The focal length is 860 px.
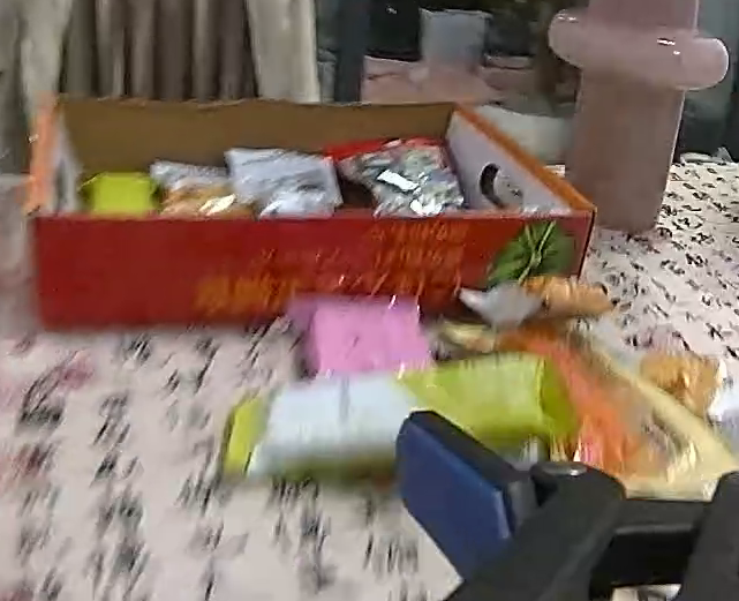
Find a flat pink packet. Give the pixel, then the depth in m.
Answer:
(359, 331), 0.452 m

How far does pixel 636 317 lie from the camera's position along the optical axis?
1.793 ft

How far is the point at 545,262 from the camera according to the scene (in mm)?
514

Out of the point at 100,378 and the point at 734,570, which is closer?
the point at 734,570

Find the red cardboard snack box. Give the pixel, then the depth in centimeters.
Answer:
[308,271], 46.8 centimeters

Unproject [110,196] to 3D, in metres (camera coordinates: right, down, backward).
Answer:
(-0.178, -0.071, -0.570)

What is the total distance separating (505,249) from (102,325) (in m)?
0.233

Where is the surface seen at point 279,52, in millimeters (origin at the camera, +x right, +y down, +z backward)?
(-140, -402, -1358)

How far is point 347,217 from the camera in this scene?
458mm

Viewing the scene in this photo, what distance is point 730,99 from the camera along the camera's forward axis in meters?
2.712

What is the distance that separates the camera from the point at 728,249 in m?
0.675

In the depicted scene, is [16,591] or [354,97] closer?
[16,591]

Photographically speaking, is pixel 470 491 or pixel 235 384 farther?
pixel 235 384

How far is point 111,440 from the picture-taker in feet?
1.227

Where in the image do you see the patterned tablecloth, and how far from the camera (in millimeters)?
(1, 405), 382 millimeters

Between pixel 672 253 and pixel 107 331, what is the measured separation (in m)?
0.434

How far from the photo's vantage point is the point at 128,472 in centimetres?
35.8

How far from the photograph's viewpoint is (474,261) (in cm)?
49.7

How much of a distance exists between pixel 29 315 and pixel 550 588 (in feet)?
1.406

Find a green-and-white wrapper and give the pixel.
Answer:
(400, 414)

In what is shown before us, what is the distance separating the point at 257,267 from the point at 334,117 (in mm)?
247
